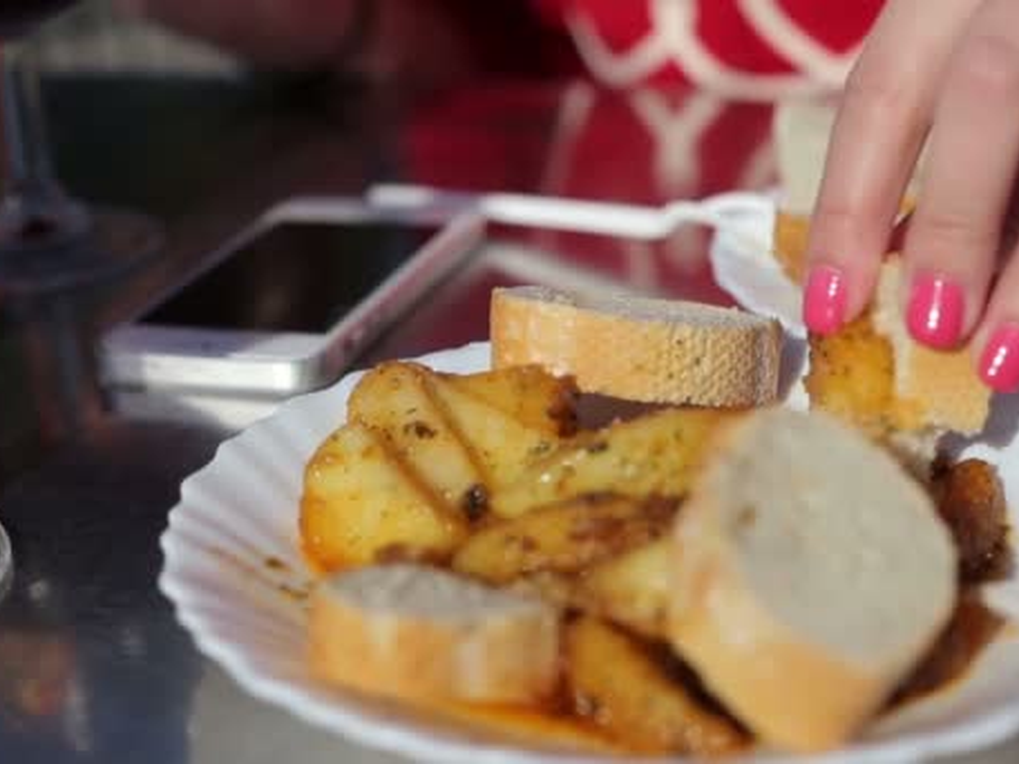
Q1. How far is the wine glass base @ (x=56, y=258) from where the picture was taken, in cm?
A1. 71.0

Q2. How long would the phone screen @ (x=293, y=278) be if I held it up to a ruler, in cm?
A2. 8.7

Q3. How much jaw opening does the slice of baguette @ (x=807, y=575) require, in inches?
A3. 2.3

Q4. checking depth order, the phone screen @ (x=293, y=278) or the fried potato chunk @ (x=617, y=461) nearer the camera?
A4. fried potato chunk

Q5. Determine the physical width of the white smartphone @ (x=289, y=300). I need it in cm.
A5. 4.8

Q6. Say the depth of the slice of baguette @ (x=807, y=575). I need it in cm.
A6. 40.6

